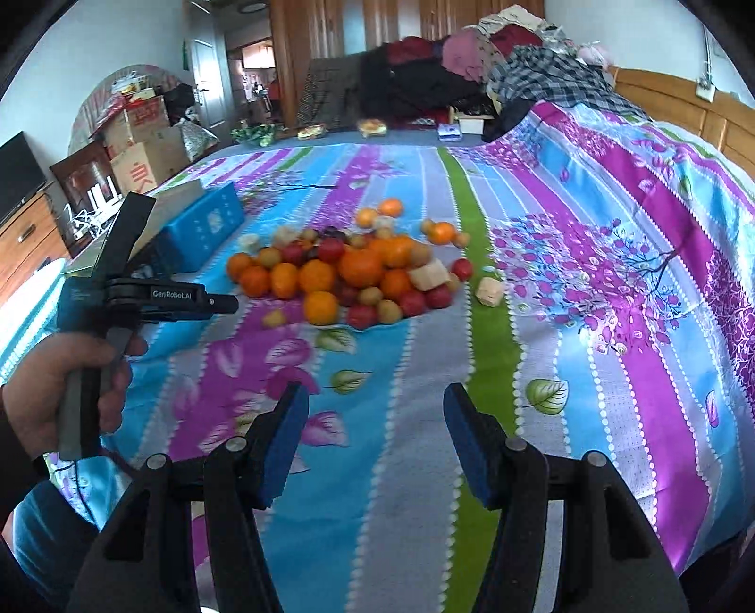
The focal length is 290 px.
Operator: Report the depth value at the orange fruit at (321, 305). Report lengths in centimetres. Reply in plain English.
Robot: Along the camera's viewing axis, the orange fruit at (321, 305) is 28.4 cm out.
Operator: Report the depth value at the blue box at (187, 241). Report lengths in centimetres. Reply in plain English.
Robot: Along the camera's viewing axis, the blue box at (187, 241) is 34.2 cm out.
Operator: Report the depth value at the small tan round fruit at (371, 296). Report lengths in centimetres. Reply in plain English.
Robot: Along the camera's viewing axis, the small tan round fruit at (371, 296) is 29.7 cm out.
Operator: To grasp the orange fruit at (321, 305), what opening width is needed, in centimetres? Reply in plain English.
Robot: The orange fruit at (321, 305) is approximately 3.7 cm in width.
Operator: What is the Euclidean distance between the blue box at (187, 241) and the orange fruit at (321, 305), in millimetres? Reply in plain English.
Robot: The distance of the blue box at (187, 241) from the orange fruit at (321, 305) is about 243 mm.
